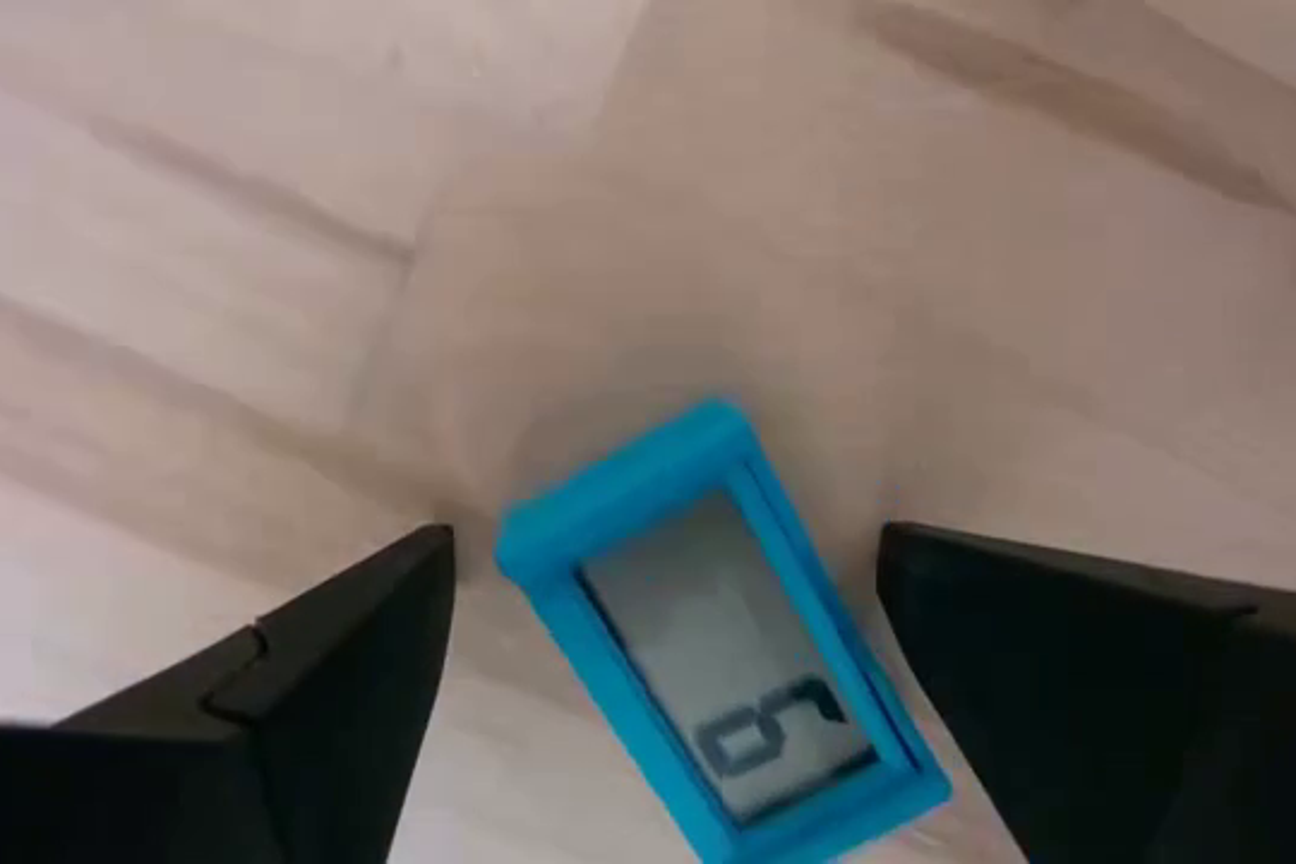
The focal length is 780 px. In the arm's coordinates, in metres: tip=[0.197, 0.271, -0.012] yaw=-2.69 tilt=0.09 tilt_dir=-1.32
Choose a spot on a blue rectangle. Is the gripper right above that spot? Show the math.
Blue rectangle: pixel (716, 639)
Where the gripper would land: (679, 562)
Error right in the picture ≈ 0.004 m
Error up in the picture ≈ -0.008 m
Picture right, in the arm's axes = (cos(yaw), sin(yaw)) = (cos(-2.69), sin(-2.69)) = (-0.900, -0.436)
Picture up, in the arm's axes = (-sin(yaw), cos(yaw)) = (0.436, -0.900)
Move = error right × picture right + error up × picture up = 0.004 × (-0.900, -0.436) + (-0.008) × (0.436, -0.900) = (-0.007, 0.005) m
New position = tip + move = (0.197, 0.271) + (-0.007, 0.005) = (0.190, 0.276) m
Length of the move = √((-0.007)² + 0.005²) = 0.009 m
Lined up (within 0.02 m)? 0.009 < 0.02, so yes
